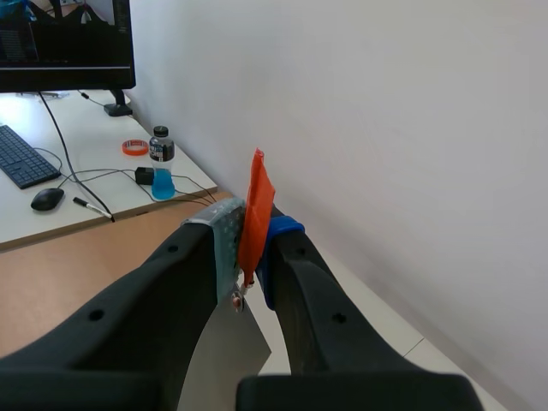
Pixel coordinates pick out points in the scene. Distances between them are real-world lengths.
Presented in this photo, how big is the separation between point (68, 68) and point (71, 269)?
747 mm

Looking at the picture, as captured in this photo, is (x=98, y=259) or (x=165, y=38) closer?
(x=98, y=259)

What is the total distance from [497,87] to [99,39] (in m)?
1.21

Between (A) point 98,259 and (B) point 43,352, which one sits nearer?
(B) point 43,352

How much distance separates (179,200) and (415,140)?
0.74m

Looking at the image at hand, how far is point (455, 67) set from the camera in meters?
0.51

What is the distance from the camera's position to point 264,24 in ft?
2.63

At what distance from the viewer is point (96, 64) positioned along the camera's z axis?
3.858ft

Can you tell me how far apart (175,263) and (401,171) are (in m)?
0.61

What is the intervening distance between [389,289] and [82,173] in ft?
3.25

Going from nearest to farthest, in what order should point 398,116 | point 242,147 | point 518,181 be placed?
point 518,181
point 398,116
point 242,147

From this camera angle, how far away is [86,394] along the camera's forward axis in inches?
1.63

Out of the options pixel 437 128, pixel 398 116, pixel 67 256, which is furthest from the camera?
pixel 67 256

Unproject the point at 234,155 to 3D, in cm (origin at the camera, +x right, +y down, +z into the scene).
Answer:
(-14.1, -15.3, 106.5)

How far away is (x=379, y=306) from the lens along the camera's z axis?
0.56 m

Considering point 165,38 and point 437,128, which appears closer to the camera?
point 437,128

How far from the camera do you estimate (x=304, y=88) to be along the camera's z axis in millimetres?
763

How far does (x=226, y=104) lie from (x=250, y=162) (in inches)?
7.59

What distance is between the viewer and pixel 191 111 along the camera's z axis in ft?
3.95

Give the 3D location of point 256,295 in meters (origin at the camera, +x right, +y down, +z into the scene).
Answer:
(-0.036, 0.149, 0.542)

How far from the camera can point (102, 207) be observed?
0.96 meters

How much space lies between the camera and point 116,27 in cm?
115.2

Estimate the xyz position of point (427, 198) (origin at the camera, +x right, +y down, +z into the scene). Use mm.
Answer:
(272, -10, 609)
